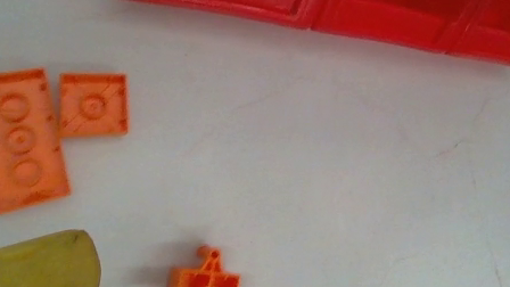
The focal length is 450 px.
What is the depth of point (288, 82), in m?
0.302
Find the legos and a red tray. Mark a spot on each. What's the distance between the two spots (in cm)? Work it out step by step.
Legos: at (18, 138), depth ≈ 21.0 cm
Red tray: at (221, 5), depth ≈ 25.5 cm
Difference across the image ≈ 11.2 cm
Depth difference = 25.5 − 21.0 = 4.5 cm
Straight-line distance = √(difference across the image² + depth difference²) = √(11.2² + 4.5²) = 12.1 cm
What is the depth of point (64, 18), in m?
0.240
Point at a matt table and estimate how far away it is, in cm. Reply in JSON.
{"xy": [403, 189], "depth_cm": 32.9}
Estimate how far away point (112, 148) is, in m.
0.237
